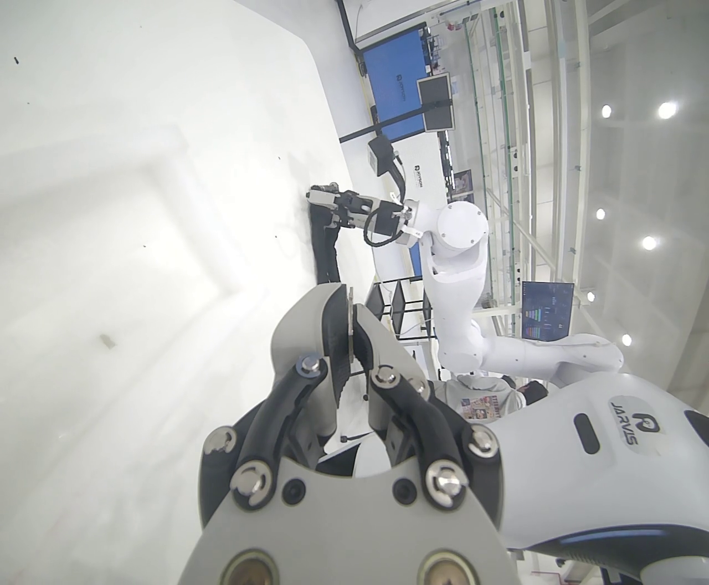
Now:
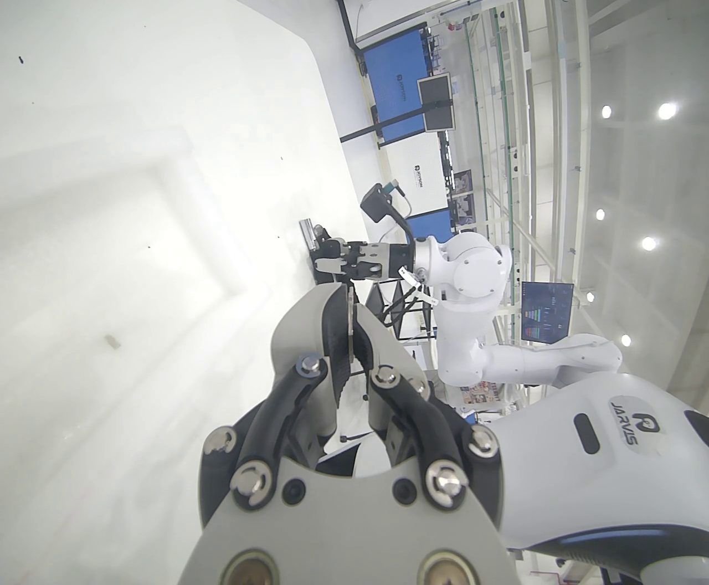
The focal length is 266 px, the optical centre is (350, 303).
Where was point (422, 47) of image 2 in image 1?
[422, 47]
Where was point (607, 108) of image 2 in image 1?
[607, 108]
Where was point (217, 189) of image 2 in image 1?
[214, 189]
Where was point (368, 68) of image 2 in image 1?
[368, 69]
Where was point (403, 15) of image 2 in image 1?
[402, 16]
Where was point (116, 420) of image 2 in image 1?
[111, 419]
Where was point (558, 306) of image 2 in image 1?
[558, 305]
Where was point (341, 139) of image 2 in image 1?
[340, 140]
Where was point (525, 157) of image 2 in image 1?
[525, 157]
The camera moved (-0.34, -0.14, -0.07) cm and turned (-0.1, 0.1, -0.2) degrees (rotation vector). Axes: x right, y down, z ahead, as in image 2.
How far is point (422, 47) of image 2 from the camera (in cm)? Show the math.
In image 1: (422, 47)
Lens distortion: too large to triangulate
Depth by eye ~ 325.3 cm
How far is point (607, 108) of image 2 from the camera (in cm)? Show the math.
In image 1: (607, 108)
Lens distortion: too large to triangulate
Depth by eye ~ 366.9 cm
